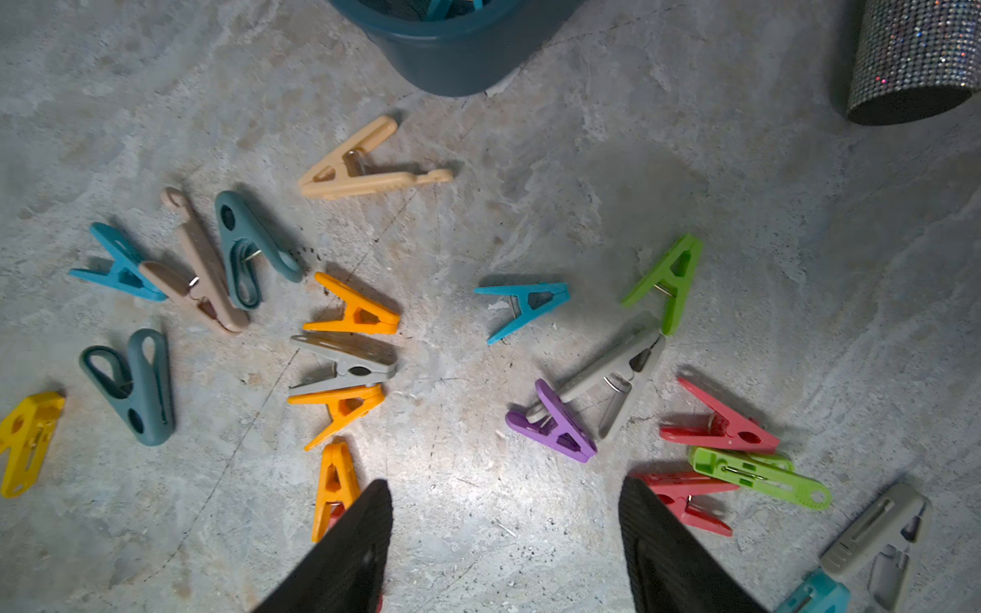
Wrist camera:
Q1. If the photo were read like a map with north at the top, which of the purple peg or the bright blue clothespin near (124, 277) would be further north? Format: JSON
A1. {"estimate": "the bright blue clothespin"}

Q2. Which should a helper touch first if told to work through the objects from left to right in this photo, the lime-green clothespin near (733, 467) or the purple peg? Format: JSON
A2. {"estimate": "the purple peg"}

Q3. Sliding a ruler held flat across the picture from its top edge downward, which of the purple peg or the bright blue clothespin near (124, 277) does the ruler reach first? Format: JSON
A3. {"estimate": "the bright blue clothespin"}

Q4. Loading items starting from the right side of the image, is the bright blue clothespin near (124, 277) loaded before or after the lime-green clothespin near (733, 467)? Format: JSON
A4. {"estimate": "after"}

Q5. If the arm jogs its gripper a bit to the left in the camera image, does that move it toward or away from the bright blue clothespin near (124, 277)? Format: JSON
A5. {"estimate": "toward"}

